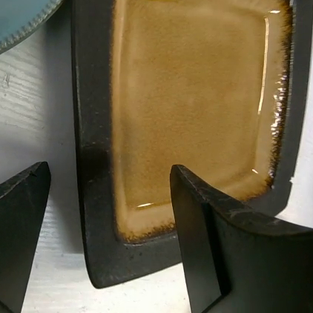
how much distance between gripper fingers and the rectangular plate seen at (x=191, y=98)
Answer in metres. Round it.
0.08m.

